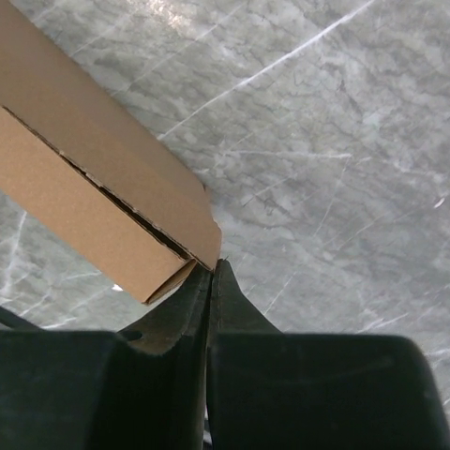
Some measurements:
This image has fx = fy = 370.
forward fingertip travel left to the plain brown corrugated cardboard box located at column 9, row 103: 0.026m
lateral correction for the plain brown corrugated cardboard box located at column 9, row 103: left
